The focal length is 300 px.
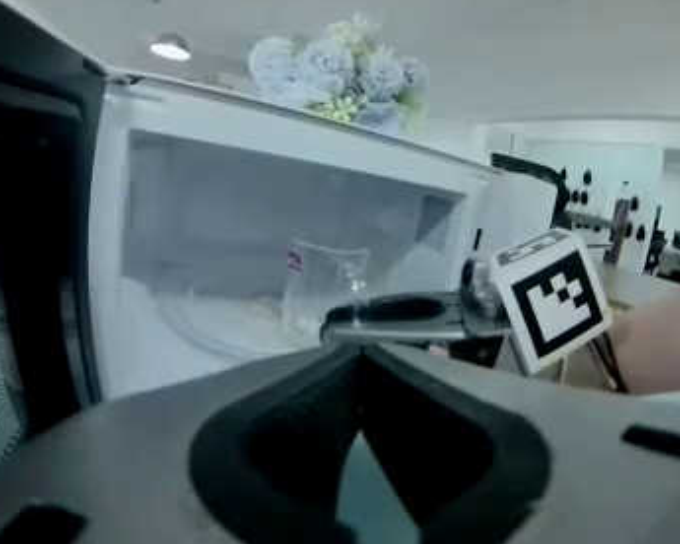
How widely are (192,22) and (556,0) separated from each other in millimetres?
5251

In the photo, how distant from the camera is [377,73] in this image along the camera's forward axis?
0.20 metres

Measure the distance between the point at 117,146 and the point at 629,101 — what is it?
4.07 meters

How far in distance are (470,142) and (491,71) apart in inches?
53.39

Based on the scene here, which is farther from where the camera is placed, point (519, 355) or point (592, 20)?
point (592, 20)

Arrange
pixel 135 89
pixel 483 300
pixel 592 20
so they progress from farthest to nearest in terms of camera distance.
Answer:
pixel 592 20, pixel 483 300, pixel 135 89

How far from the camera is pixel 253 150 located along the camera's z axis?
16.8cm

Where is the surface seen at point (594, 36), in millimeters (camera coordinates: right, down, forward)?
(2950, -2533, 1980)

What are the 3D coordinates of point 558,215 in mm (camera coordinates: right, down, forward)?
(812, -172, 927)

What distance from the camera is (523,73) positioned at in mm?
2842

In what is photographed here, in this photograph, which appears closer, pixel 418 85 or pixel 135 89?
pixel 135 89

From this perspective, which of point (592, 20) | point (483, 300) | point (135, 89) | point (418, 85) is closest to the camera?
point (135, 89)

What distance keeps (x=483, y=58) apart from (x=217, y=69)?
4.96 meters

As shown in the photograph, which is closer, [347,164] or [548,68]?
[347,164]

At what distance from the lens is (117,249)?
0.541 feet

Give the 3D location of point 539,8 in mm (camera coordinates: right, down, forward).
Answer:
(2464, -3104, 2229)

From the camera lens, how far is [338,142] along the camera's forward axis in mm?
187

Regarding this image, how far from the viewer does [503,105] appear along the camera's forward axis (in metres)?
3.22

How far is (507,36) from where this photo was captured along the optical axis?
2.79 m

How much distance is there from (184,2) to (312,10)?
1.91 m

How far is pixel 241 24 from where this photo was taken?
355.1 cm

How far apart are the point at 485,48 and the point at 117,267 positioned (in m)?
4.75

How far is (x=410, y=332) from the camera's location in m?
0.20
